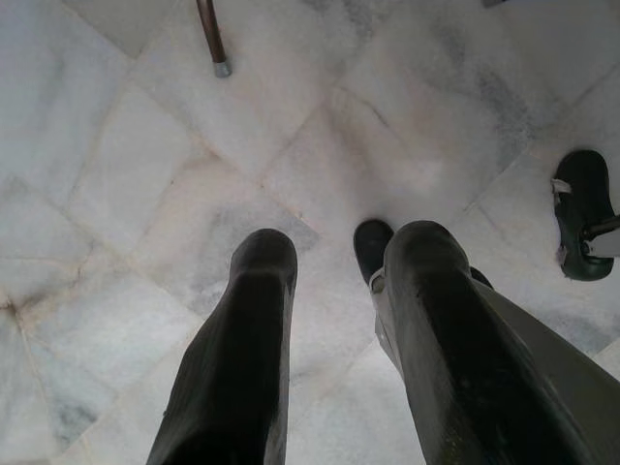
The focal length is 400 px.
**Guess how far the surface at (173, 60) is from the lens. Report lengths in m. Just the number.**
0.604

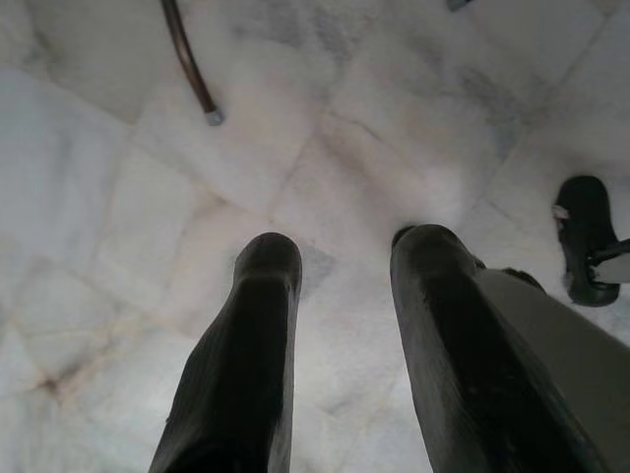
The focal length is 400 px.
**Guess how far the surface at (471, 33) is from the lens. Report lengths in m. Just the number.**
0.576

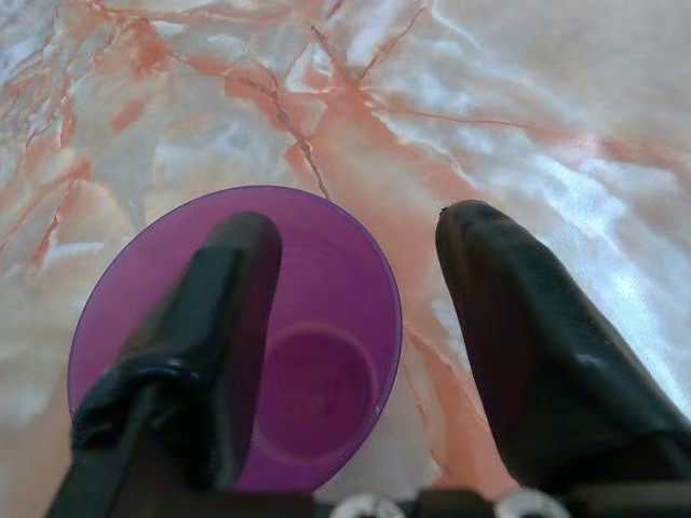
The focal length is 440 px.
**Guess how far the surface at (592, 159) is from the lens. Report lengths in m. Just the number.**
0.195

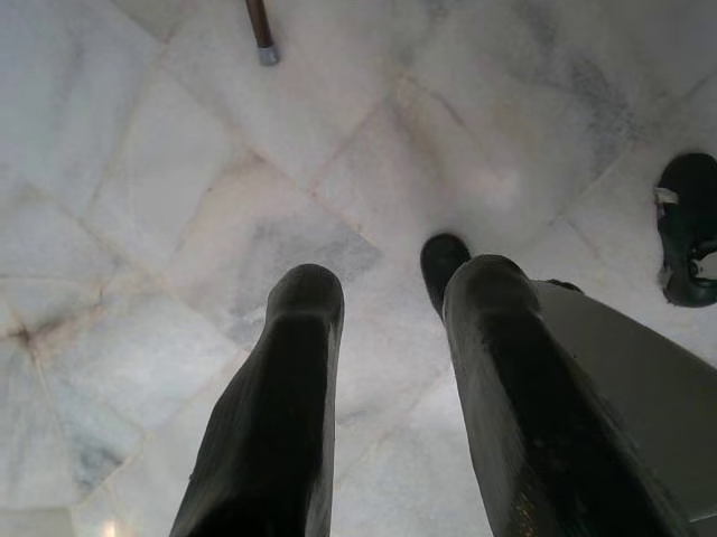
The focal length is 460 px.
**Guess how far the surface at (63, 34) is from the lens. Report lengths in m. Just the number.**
0.607

